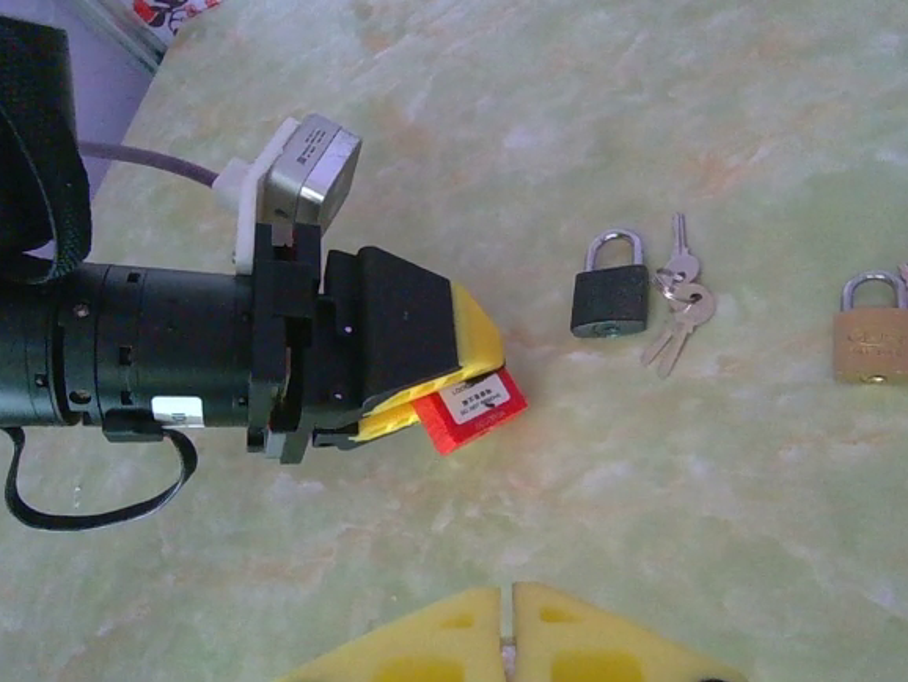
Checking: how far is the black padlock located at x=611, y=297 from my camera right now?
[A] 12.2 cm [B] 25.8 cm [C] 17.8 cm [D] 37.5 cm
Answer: B
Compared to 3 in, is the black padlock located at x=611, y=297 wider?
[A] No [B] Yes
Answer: A
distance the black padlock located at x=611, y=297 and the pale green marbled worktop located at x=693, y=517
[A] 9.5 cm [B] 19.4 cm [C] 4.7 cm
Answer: A
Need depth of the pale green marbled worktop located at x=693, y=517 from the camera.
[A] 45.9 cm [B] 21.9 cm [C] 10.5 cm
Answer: B
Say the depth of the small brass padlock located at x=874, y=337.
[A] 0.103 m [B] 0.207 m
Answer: B
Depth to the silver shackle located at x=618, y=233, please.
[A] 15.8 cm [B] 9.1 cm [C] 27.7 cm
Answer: C
